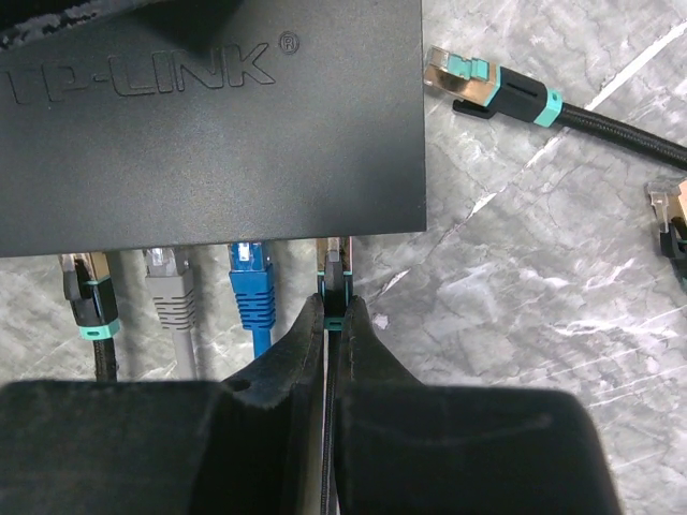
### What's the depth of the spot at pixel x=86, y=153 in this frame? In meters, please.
0.119 m.

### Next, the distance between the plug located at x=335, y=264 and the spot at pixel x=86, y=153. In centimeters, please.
8.0 cm.

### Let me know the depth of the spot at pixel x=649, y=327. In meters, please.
0.158 m.

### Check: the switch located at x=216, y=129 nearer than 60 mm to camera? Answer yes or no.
No.

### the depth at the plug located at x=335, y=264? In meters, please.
0.139 m.

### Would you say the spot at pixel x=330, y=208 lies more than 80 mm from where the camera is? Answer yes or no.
Yes.

